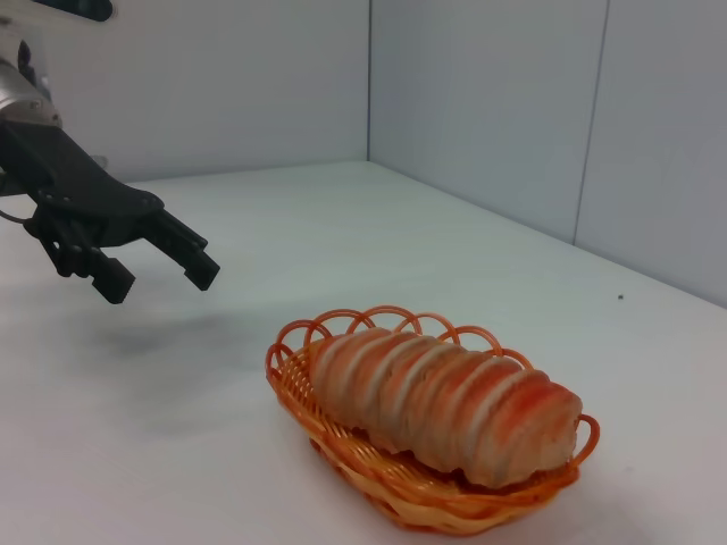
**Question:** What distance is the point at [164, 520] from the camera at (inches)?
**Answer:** 12.3 in

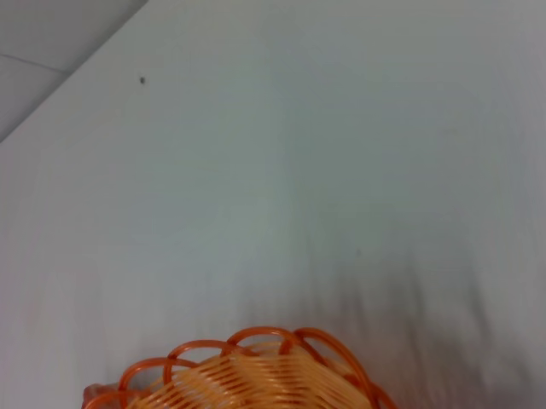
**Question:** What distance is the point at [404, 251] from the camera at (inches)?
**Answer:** 8.8 in

